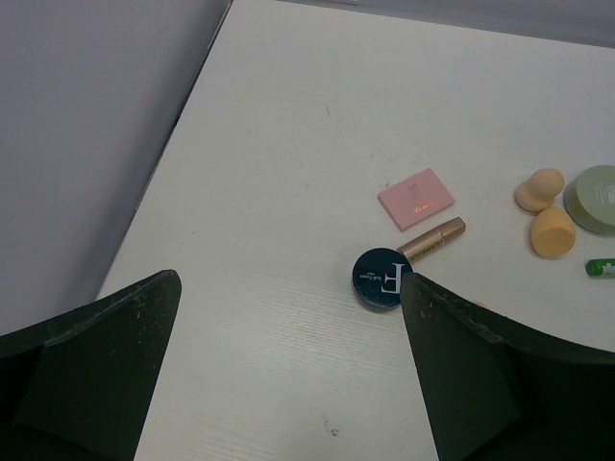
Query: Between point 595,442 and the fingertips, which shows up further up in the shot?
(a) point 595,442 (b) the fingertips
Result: (b)
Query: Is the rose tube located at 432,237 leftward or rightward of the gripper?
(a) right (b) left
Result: (a)
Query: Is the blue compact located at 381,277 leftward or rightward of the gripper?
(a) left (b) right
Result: (b)
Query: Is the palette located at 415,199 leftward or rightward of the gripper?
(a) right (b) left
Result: (a)
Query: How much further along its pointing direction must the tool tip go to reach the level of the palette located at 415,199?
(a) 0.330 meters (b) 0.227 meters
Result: (b)
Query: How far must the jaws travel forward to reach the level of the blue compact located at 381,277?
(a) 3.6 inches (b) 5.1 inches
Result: (b)
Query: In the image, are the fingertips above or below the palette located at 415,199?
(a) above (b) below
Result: (b)
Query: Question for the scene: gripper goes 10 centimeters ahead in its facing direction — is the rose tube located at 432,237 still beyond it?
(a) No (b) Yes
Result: (b)
